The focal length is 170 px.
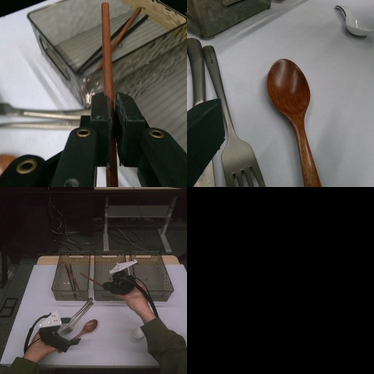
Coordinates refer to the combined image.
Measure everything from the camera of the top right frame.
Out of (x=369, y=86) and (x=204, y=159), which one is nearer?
(x=204, y=159)

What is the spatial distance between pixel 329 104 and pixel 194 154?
5.34 inches

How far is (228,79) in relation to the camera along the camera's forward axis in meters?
0.180

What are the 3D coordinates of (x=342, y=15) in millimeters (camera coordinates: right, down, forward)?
(122, -154, 322)

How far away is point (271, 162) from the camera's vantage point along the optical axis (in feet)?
0.419

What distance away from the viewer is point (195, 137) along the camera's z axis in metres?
0.064

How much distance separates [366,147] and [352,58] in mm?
131

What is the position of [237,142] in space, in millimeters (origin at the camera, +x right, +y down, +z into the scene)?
(-34, 39, 134)

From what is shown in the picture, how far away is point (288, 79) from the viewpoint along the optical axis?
170 millimetres

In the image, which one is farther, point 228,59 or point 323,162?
point 228,59

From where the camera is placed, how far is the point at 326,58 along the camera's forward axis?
0.727 ft

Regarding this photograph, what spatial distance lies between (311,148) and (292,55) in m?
0.124

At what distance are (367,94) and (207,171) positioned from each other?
171 millimetres

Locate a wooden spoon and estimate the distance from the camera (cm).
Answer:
[289, 86], 16.6 cm

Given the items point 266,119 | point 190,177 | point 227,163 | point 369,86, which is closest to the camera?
point 190,177

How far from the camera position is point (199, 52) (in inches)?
7.65

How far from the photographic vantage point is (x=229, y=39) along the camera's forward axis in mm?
227

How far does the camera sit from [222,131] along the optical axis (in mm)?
82
